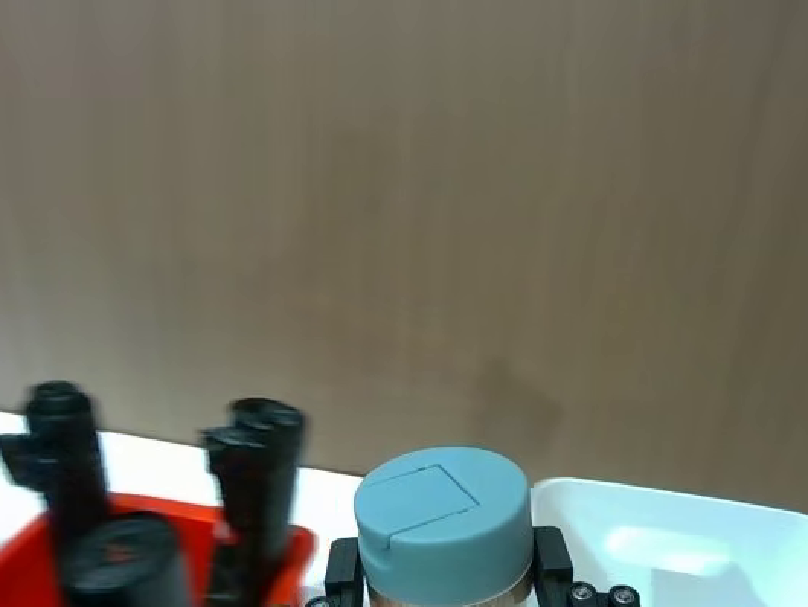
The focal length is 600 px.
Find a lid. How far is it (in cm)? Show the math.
Position in the image: (441, 511)
Opposite edges: (359, 538), (529, 517)
Size in pixels = √((529 − 359)² + (538 − 517)²) = 171 px
Actual size ≈ 4.1 cm
Distance from the camera = focal length × actual size ÷ size in pixels = 600 × 4.1 ÷ 171 = 14.4 cm
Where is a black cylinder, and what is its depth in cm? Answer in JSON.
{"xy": [122, 575], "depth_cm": 22.2}
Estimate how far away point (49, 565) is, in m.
0.376
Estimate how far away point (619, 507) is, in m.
0.382
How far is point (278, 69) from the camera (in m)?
0.431
